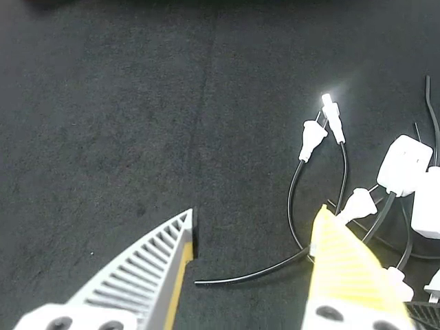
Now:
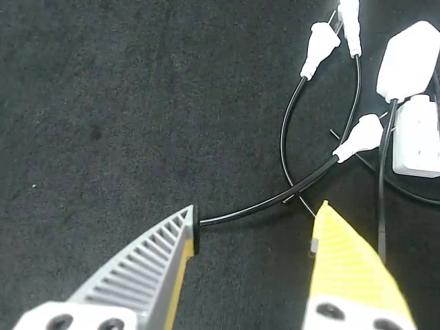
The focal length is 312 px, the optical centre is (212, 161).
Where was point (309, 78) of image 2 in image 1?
[306, 161]
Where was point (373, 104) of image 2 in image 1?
[361, 179]
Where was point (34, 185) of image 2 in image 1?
[91, 253]
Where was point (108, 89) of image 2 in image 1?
[151, 175]
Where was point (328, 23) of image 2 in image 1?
[315, 121]
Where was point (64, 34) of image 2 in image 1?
[120, 138]
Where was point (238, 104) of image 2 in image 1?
[252, 182]
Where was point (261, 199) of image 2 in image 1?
[276, 259]
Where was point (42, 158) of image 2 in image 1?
[100, 231]
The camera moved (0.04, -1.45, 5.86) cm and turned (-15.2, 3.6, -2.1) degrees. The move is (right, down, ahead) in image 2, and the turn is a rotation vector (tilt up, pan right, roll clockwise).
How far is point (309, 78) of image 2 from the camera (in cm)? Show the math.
Same point in image 1: (306, 161)
Lens distortion: small
With the camera's turn undone = (306, 161) rotated by (15.2, -3.6, 2.1) degrees = (289, 80)
Disparity in x = 289 - 309 = -20 px
Pixels from centre = 289 - 212 = 77 px
Depth = (focal length * move right - pixels from centre * move ahead) / disparity = (312 * 0.04 - 77 * 5.86) / (-20) = (12.48 - 451.22) / (-20) = -438.74 / (-20) = 21.9 cm
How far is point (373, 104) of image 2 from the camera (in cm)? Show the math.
Same point in image 1: (361, 179)
Lens distortion: small
With the camera's turn undone = (361, 179) rotated by (15.2, -3.6, 2.1) degrees = (341, 101)
Disparity in x = 341 - 373 = -32 px
Pixels from centre = 341 - 212 = 129 px
Depth = (focal length * move right - pixels from centre * move ahead) / disparity = (312 * 0.04 - 129 * 5.86) / (-32) = (12.48 - 755.94) / (-32) = -743.46 / (-32) = 23.2 cm
